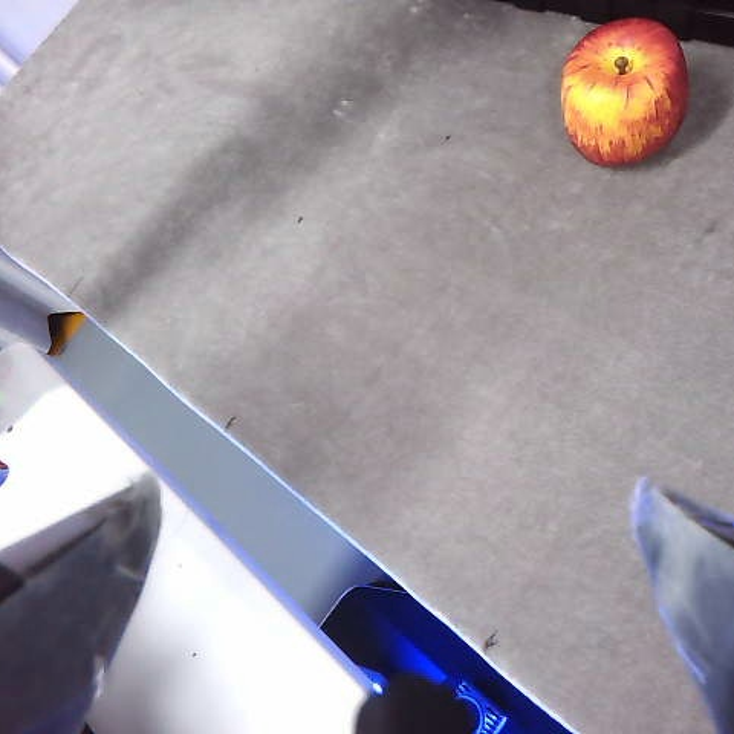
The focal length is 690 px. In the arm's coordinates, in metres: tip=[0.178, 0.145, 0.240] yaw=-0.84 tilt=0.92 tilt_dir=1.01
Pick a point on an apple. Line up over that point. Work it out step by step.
Apple: pixel (623, 90)
Going straight down, the gripper lands at: (562, 646)
Gap right in the picture ≈ 0.067 m
Gap up in the picture ≈ 0.261 m
Picture right, in the arm's axes = (cos(yaw), sin(yaw)) = (cos(-0.84), sin(-0.84)) = (0.667, -0.745)
Picture up, in the arm's axes = (-sin(yaw), cos(yaw)) = (0.745, 0.667)
Move = gap right × picture right + gap up × picture up = 0.067 × (0.667, -0.745) + 0.261 × (0.745, 0.667) = (0.239, 0.124) m
Goal = tip + move = (0.178, 0.145) + (0.239, 0.124) = (0.417, 0.269) m
Length of the move = √(0.239² + 0.124²) = 0.269 m
Lined up before moving (within 0.02 m)? 0.269 ≥ 0.02, so no
